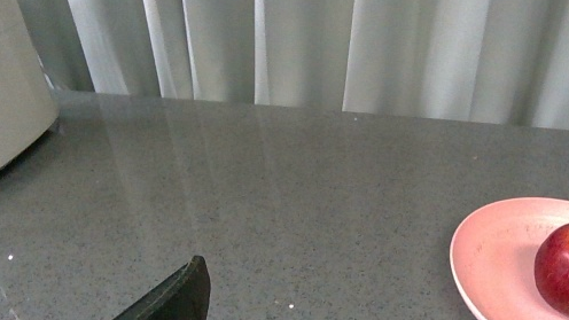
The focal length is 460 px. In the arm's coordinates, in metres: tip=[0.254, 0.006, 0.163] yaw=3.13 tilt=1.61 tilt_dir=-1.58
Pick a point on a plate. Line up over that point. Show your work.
Plate: at (493, 247)
Where the gripper would land: below the image
Gap right in the image ≈ 0.148 m
Gap up in the image ≈ 0.302 m
Image right, in the arm's axes = (cos(yaw), sin(yaw)) = (cos(3.13), sin(3.13)) = (-1.000, 0.012)
Image up, in the arm's axes = (-sin(yaw), cos(yaw)) = (-0.012, -1.000)
Move = gap right × image right + gap up × image up = 0.148 × (-1.000, 0.012) + 0.302 × (-0.012, -1.000) = (-0.152, -0.300) m
New position = tip + move = (0.254, 0.006) + (-0.152, -0.300) = (0.102, -0.294) m
Distance to move = √((-0.152)² + (-0.300)²) = 0.336 m
Lined up already (within 0.02 m)? 0.336 ≥ 0.02, so no
